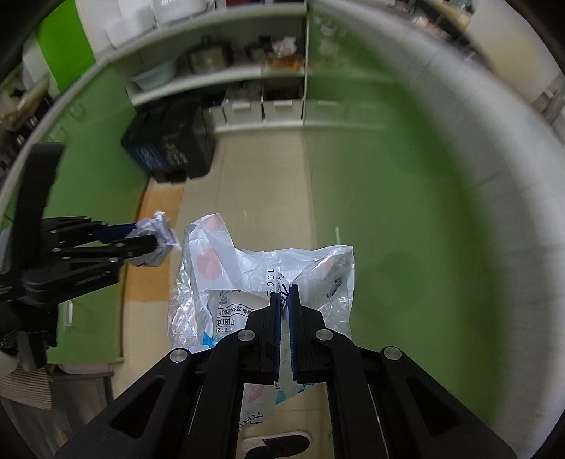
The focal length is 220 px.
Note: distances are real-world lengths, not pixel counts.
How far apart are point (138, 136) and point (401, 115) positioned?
1.019 meters

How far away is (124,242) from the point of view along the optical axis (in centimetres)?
15.0

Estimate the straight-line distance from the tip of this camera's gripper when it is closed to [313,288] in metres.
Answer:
0.018

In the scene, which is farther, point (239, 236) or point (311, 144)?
point (239, 236)

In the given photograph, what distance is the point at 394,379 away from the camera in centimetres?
5.2

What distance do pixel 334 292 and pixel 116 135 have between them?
3.780ft

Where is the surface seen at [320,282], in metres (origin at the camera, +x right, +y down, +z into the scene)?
(0.022, 0.027, 0.131)

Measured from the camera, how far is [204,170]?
3.395 feet

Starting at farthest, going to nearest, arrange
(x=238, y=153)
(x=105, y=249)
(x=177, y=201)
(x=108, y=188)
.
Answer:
(x=238, y=153), (x=177, y=201), (x=108, y=188), (x=105, y=249)

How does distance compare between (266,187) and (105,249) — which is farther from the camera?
(266,187)

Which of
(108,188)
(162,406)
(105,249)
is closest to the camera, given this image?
(162,406)

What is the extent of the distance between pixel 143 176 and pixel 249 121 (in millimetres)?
678

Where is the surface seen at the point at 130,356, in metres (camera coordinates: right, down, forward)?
(-0.724, 0.545, 0.713)

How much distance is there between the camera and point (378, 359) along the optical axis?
6.6 centimetres

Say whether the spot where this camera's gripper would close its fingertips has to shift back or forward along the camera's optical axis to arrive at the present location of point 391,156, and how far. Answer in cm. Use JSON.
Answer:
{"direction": "forward", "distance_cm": 5.0}

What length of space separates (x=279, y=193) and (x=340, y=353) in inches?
38.31

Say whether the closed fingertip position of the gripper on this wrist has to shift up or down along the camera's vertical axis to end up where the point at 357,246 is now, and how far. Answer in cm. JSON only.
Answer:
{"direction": "up", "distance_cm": 2.5}

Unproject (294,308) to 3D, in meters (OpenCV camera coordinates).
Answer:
(0.005, 0.033, 0.100)

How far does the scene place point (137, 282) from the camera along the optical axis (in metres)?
0.849

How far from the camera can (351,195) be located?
1.129 ft

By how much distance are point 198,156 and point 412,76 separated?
3.322 feet

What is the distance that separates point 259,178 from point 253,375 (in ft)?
3.425

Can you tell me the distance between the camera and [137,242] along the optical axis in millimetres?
164

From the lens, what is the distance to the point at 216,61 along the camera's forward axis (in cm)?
75.1

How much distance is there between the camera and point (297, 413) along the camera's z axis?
63.5cm

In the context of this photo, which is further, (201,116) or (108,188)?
(201,116)

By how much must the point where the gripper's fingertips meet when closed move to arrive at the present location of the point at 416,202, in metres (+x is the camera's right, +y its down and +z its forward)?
(0.102, -0.066, 0.017)
